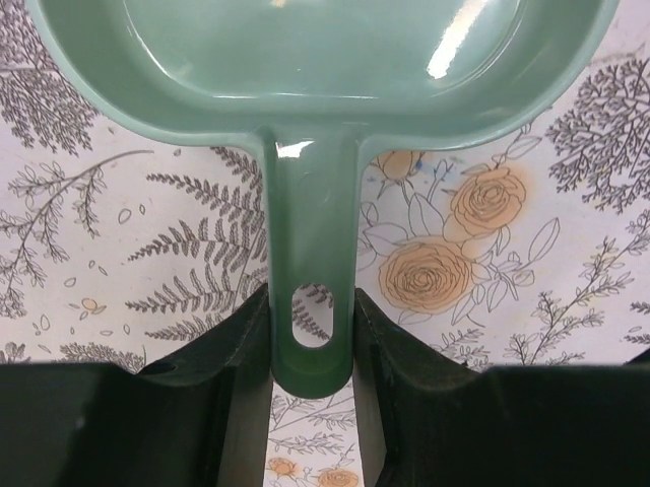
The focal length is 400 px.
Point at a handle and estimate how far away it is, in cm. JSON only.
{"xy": [312, 178], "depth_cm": 11.1}
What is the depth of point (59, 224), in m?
0.169
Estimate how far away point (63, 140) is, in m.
0.148
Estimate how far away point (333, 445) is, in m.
0.243
